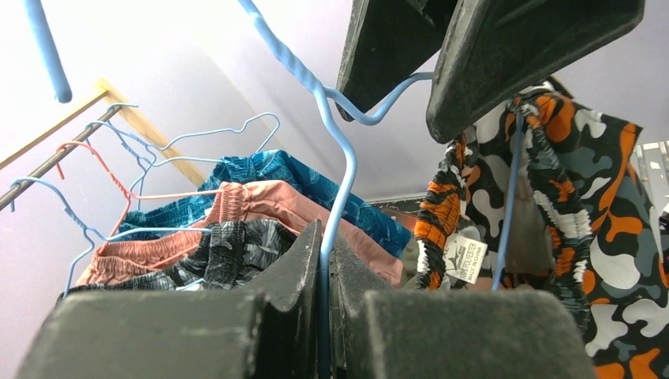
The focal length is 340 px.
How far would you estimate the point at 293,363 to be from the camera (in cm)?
5.6

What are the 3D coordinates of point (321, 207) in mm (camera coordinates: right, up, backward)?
(-11, -23, -547)

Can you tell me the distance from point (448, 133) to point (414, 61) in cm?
6.4

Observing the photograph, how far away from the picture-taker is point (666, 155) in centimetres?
56.0

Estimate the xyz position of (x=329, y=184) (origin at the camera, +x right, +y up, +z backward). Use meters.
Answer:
(0.002, 0.014, -0.579)

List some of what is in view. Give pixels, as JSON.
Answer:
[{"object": "hanger", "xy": [350, 169]}]

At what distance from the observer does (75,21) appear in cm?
64.6

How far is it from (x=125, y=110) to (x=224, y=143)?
306 millimetres

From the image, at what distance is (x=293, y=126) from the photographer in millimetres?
891

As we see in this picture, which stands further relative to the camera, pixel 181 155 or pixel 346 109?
pixel 181 155

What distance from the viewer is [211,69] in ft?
2.737

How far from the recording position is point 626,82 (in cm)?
53.8

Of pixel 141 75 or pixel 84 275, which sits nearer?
pixel 84 275

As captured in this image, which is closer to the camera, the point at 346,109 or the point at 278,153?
the point at 346,109

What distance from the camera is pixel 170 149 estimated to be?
0.608m

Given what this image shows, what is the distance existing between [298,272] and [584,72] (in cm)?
66.4

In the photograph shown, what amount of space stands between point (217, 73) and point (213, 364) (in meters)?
0.913

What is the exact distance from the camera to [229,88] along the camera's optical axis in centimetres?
86.7
